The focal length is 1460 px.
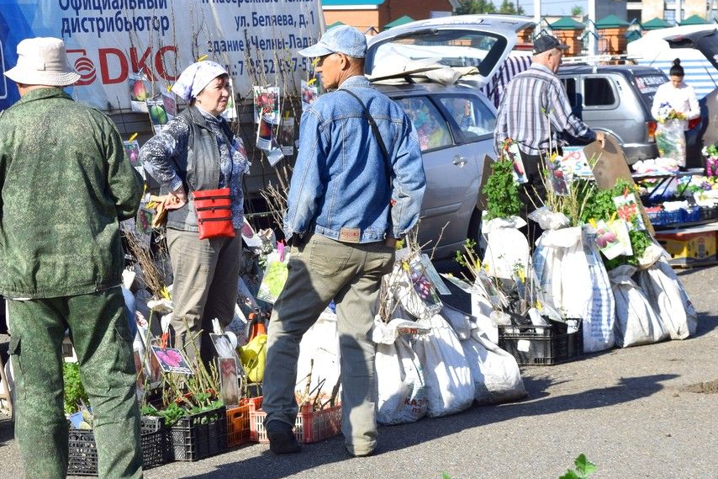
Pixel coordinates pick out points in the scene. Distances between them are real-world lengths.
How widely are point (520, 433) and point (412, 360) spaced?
2.56 ft

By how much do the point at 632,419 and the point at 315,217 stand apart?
2.10 metres

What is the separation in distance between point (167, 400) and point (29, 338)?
1.53 m

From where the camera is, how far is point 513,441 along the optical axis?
733cm

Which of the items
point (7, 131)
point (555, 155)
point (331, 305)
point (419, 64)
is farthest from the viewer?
point (419, 64)

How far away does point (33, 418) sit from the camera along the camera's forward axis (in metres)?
6.10

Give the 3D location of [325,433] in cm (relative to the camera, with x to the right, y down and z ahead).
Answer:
(-17, 100, 753)

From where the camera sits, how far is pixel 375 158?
695cm

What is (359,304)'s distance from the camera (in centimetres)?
703

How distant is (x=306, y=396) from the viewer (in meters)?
7.72

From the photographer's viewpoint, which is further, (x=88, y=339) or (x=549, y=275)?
(x=549, y=275)

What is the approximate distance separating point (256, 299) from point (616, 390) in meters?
2.33

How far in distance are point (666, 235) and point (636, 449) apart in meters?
6.60

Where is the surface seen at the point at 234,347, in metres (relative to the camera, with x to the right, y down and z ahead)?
(-0.66, 0.57, 7.69)

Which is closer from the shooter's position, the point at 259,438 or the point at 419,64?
the point at 259,438

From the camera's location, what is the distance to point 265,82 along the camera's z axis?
11.5 metres

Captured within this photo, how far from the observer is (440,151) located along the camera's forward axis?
12472 millimetres

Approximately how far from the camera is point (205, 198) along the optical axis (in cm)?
758

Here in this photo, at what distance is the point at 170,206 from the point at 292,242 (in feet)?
2.82

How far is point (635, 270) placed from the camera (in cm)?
1002

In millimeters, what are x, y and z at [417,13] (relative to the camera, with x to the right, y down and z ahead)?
(2339, -9099, 59179)

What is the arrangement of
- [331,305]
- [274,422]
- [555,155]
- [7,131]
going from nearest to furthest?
[7,131], [274,422], [331,305], [555,155]

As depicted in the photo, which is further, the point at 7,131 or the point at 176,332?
the point at 176,332
